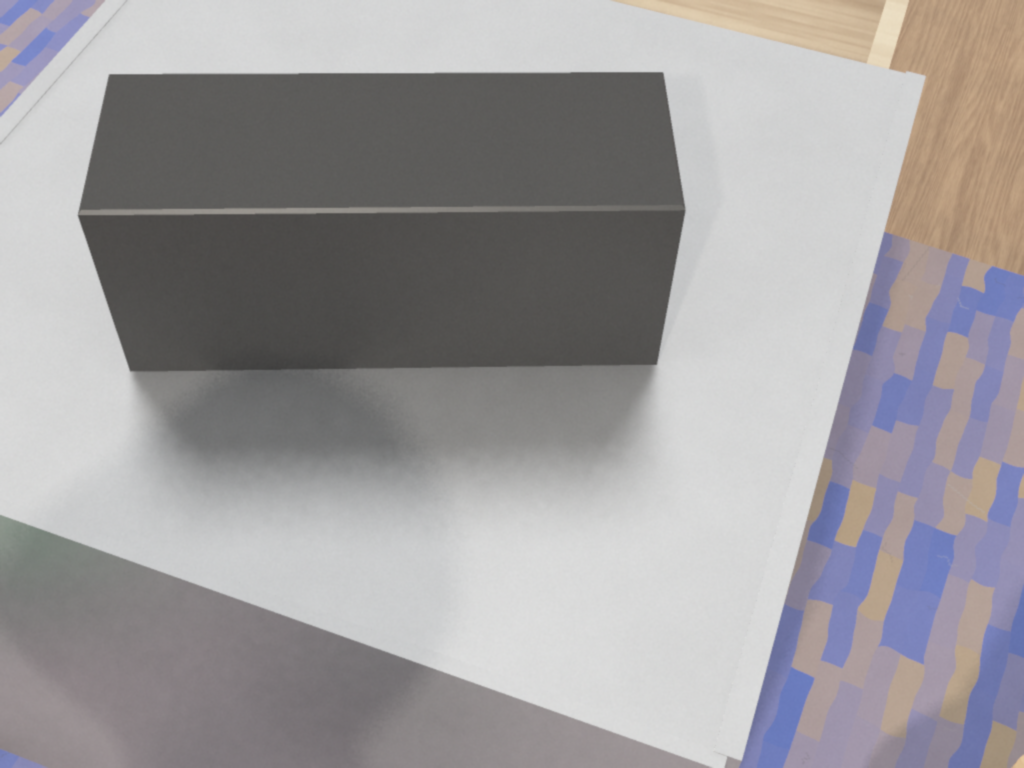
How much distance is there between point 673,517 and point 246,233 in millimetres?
124

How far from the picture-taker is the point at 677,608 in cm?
31.2

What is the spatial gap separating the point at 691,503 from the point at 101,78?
0.767ft

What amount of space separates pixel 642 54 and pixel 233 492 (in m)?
0.20

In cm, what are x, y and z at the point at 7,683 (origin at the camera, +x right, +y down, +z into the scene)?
(-16.5, 9.8, 43.2)

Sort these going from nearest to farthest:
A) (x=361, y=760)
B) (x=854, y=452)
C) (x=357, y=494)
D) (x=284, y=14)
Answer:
(x=357, y=494), (x=361, y=760), (x=284, y=14), (x=854, y=452)

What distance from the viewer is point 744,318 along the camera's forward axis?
0.37 metres

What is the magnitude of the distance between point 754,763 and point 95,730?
0.24 metres

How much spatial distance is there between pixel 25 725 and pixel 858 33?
45.1 centimetres

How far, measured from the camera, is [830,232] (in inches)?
15.24

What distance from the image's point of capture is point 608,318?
13.32 inches

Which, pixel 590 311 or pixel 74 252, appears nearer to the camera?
pixel 590 311

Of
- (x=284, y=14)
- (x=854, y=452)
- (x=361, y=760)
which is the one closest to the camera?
(x=361, y=760)

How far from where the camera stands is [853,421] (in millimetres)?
607

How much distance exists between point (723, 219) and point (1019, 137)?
159.1 cm

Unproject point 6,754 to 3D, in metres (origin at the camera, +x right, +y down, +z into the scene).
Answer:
(-0.192, 0.141, 0.502)

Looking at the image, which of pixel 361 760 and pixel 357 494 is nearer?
pixel 357 494

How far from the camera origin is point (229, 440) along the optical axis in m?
0.34

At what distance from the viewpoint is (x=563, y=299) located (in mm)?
332

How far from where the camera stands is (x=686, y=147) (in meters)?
0.41

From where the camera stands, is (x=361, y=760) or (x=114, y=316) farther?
(x=361, y=760)

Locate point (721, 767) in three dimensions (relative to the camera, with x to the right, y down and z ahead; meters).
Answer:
(0.046, 0.084, 0.289)

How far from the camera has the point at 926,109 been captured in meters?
1.85
